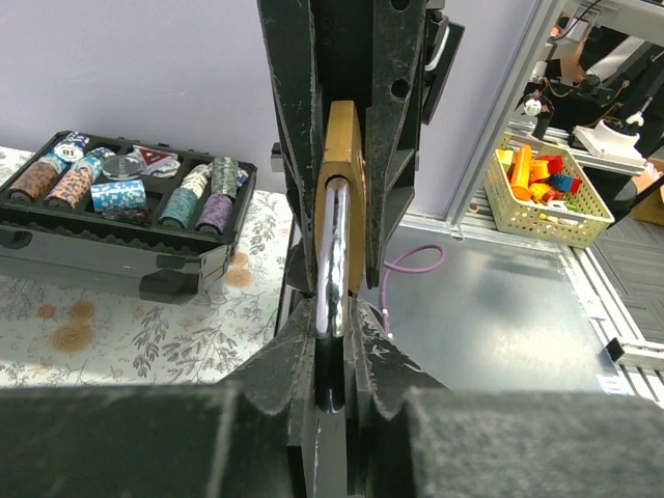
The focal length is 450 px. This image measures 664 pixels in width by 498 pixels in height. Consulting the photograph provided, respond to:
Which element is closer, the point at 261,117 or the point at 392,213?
the point at 392,213

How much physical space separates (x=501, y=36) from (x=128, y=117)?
2.037ft

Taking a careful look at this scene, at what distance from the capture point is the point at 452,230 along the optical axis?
0.842 metres

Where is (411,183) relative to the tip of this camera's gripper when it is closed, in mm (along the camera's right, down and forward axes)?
(39, -54, 82)

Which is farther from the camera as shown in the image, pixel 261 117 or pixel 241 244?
pixel 261 117

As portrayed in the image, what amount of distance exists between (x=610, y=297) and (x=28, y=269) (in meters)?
0.863

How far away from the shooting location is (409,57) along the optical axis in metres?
0.177

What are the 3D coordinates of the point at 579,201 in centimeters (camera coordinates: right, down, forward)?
(52.6, -10.0, 93.0)

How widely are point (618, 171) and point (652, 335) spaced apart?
1146 millimetres

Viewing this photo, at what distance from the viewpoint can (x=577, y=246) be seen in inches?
34.65

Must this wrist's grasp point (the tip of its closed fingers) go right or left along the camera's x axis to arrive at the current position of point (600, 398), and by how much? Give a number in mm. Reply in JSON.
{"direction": "right", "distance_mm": 18}

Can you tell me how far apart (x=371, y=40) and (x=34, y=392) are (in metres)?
0.190

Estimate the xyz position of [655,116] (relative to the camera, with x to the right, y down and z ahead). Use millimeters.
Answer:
(890, -364, 1196)

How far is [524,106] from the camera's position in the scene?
1172 millimetres

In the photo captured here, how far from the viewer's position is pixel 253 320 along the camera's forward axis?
601mm

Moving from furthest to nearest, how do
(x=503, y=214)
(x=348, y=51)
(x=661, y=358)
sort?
1. (x=503, y=214)
2. (x=661, y=358)
3. (x=348, y=51)

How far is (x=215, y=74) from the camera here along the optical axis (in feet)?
2.364

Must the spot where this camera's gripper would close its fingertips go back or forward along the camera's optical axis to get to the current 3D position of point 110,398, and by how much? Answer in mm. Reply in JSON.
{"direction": "back", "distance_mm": 116}

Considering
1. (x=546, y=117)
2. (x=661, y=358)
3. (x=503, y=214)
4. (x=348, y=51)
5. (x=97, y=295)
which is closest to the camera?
(x=348, y=51)

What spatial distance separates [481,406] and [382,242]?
154 mm

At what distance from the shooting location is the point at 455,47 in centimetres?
53.3

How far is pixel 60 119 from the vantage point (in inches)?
30.62

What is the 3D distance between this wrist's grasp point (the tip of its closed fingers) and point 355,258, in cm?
2.2

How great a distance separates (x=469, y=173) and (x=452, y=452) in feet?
2.656

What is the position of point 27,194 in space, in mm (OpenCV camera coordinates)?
(-415, -74, 615)

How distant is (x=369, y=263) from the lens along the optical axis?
17.6cm

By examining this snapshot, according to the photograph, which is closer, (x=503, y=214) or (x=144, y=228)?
(x=144, y=228)
